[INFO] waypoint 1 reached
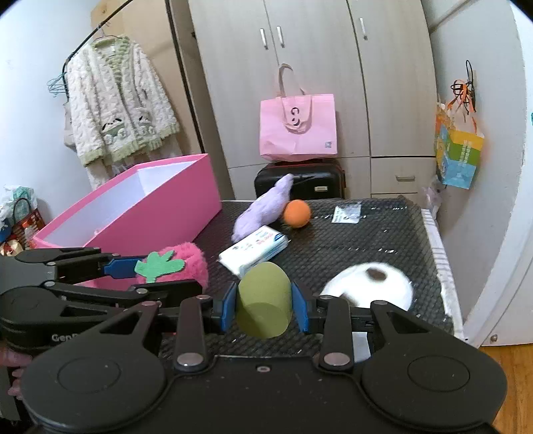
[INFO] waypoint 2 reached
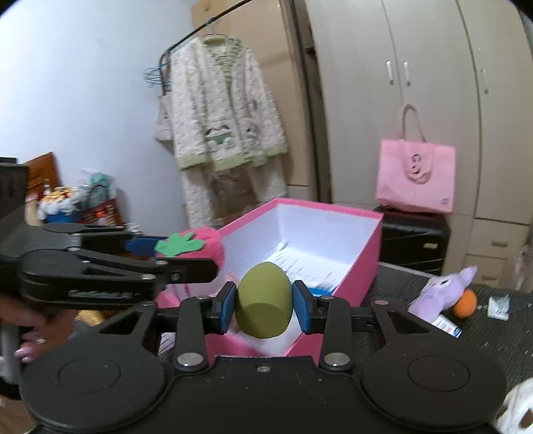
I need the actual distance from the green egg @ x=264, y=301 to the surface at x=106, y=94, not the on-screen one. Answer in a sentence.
Measured in 3D, the distance from the green egg @ x=264, y=301 to the surface at x=106, y=94 is 153.9 cm.
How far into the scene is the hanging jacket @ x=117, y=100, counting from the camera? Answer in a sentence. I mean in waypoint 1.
The camera sees the hanging jacket @ x=117, y=100 at a depth of 88.9 cm.
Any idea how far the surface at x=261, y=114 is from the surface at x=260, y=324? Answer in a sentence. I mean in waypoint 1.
The direct distance between the surface at x=261, y=114 and the surface at x=260, y=324 works out to 99.7 cm.
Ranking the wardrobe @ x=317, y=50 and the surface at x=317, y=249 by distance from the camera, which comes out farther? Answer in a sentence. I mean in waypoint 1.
Depth comparison of the wardrobe @ x=317, y=50 and the surface at x=317, y=249: the farther is the wardrobe @ x=317, y=50.
